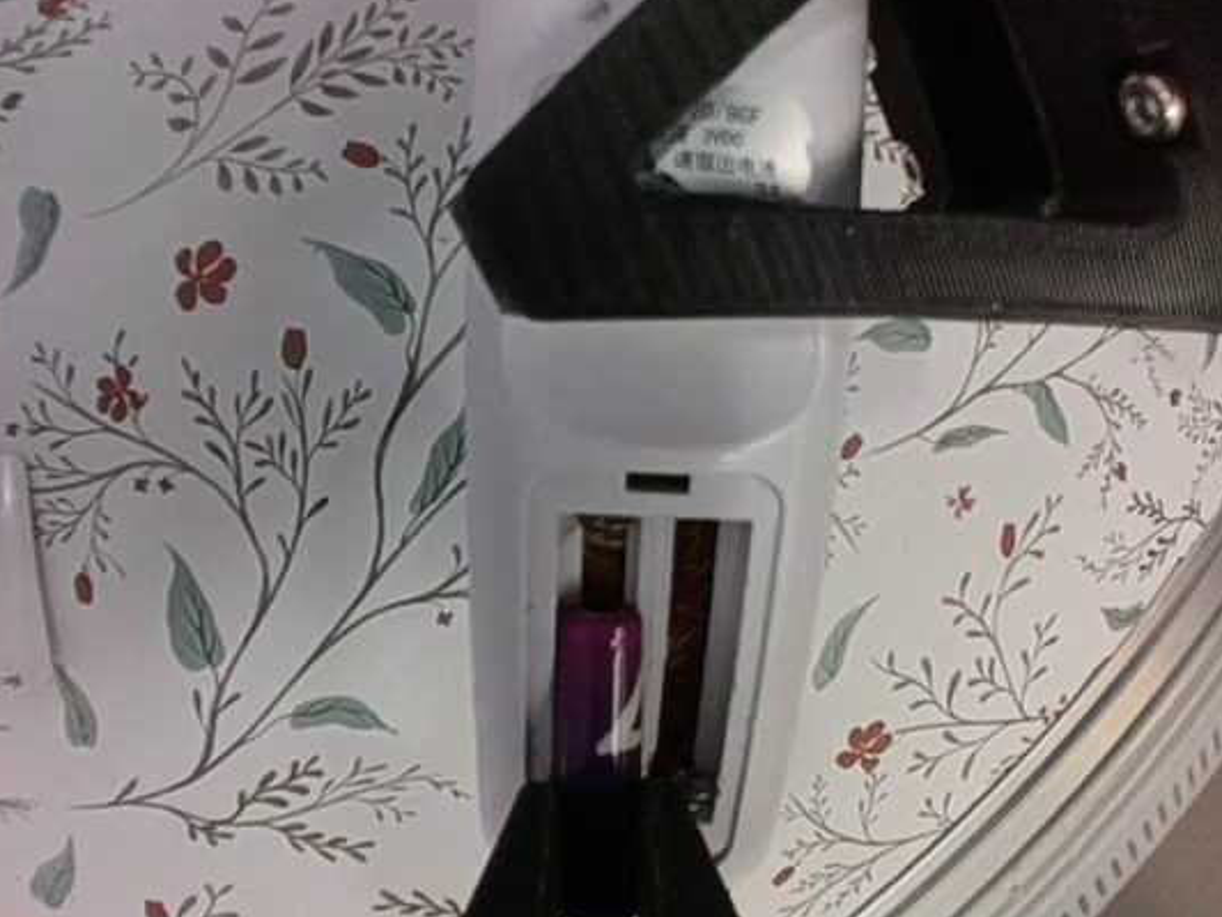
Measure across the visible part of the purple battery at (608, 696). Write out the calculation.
Actual span ≈ 1.0 cm
Endpoints: (554, 696), (642, 696)
Span in the image = 642 − 554 = 88 px
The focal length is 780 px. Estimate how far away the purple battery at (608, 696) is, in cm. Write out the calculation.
Distance = focal length × actual span / span in the image = 780 × 1.0 / 88 = 8.9 cm
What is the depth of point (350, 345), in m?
0.18
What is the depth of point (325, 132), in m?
0.17
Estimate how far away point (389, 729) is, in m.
0.18
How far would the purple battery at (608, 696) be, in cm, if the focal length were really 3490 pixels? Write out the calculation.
Distance = focal length × actual span / span in the image = 3490 × 1.0 / 88 = 39.7 cm
